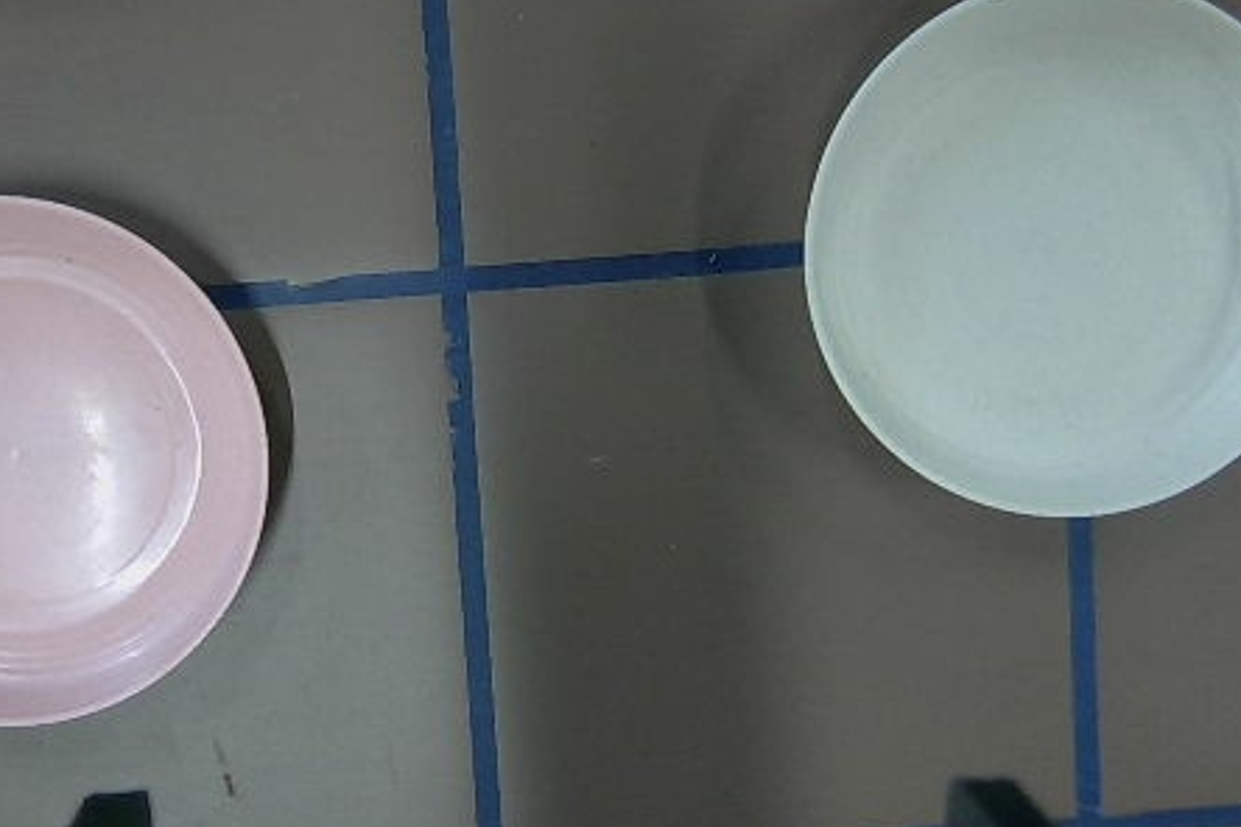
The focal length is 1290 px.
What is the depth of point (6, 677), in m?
0.516
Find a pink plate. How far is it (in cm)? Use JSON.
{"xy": [1, 459], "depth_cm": 51.6}
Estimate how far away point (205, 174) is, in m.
0.507
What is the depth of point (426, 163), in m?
0.506
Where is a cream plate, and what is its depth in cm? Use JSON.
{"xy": [1071, 238], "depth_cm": 50.3}
